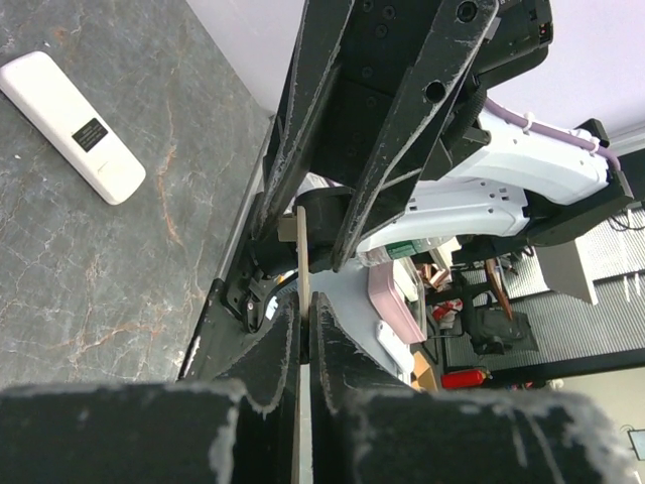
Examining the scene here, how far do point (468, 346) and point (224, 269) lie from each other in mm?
3527

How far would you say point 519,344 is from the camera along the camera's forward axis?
3960mm

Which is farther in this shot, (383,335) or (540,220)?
(383,335)

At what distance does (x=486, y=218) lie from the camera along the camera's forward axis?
47.7cm

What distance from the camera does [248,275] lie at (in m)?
0.529

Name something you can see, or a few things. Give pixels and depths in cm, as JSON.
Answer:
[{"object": "white slab", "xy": [48, 101], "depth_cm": 34.3}]

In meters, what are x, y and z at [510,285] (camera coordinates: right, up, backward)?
(1.928, -0.451, -4.511)

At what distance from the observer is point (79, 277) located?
0.341 m

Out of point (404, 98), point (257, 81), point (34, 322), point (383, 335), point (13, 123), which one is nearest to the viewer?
point (404, 98)

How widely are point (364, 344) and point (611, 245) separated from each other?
4635 millimetres

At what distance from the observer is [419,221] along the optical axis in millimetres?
485

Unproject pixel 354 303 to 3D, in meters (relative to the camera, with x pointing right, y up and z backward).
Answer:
(0.058, -0.113, -0.809)

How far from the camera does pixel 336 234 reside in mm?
474

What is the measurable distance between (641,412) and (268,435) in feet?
15.765

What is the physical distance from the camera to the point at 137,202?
1.373 feet

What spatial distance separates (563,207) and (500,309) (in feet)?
11.523

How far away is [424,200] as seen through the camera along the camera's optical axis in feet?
1.589

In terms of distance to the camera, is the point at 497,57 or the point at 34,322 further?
the point at 34,322
